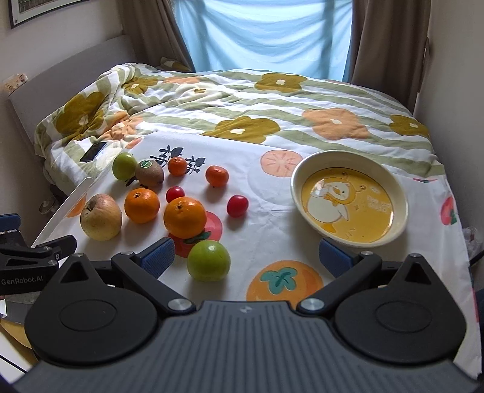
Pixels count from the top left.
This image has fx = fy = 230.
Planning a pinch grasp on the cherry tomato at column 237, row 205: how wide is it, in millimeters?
~31 millimeters.
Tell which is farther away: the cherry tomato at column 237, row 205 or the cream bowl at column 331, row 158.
The cream bowl.
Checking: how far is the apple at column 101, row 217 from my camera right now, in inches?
~10.9 inches.
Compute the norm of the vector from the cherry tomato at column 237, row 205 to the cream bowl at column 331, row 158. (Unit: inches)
~7.7 inches.
